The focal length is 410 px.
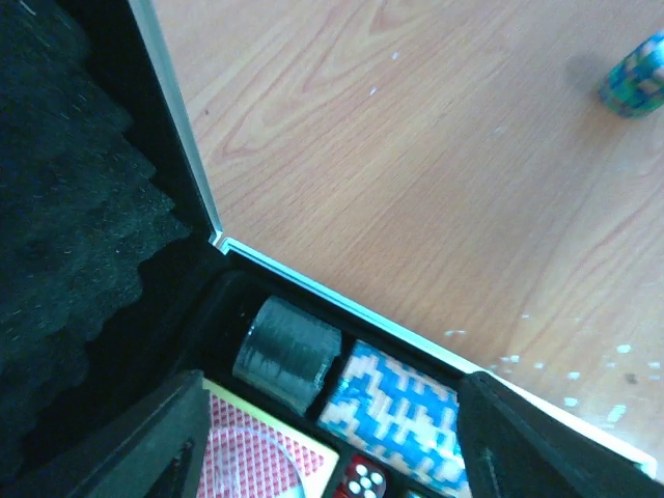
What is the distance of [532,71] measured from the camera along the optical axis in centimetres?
27.9

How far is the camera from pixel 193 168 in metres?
0.119

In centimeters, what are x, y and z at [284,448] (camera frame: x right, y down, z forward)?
(-1.7, 7.7, 15.6)

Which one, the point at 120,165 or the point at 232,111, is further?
the point at 232,111

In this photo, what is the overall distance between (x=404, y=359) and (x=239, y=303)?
0.247ft

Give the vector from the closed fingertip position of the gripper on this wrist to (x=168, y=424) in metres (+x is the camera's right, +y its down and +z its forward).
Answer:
(-0.030, -0.003, -0.023)

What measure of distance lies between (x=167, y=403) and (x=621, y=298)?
247 millimetres

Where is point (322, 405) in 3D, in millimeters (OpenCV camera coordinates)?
(-3, 62, 162)

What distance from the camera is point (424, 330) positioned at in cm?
21.1

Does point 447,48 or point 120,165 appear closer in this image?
point 120,165

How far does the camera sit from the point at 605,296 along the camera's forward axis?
0.226 m

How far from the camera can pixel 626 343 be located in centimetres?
21.7

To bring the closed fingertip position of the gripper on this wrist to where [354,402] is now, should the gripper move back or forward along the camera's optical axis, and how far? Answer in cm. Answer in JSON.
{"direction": "forward", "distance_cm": 5.9}

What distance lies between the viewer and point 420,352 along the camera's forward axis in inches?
6.89

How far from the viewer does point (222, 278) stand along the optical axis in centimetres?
17.3

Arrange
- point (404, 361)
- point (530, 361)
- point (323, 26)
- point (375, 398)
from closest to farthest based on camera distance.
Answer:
point (375, 398) < point (404, 361) < point (530, 361) < point (323, 26)

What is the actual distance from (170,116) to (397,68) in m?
0.212

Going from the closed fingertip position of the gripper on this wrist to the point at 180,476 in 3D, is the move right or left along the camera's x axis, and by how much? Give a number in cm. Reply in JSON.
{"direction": "left", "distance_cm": 3.1}

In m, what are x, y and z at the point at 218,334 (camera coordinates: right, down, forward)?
(-0.046, 0.035, 0.169)

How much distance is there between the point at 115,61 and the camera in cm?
8.0

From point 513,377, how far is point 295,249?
0.429ft

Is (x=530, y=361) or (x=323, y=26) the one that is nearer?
(x=530, y=361)

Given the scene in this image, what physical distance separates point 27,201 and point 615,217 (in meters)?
0.287

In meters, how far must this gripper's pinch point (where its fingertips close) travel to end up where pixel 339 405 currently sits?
0.064

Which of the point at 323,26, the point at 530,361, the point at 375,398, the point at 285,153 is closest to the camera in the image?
the point at 375,398

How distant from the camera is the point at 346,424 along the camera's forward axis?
0.510 ft

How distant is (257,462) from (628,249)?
23.5 centimetres
